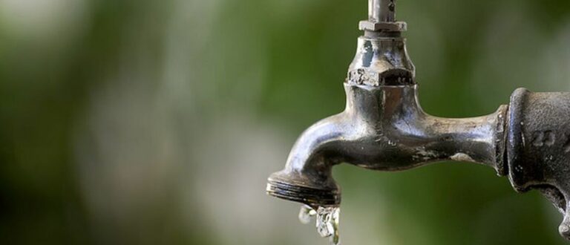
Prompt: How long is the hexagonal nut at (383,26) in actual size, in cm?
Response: 1.7 cm

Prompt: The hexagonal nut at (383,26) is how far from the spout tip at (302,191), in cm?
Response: 6.5 cm

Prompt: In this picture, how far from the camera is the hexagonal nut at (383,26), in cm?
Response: 40.6 cm

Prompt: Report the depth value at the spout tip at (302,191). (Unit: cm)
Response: 41.9 cm

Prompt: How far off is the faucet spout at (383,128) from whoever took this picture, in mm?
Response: 411 mm

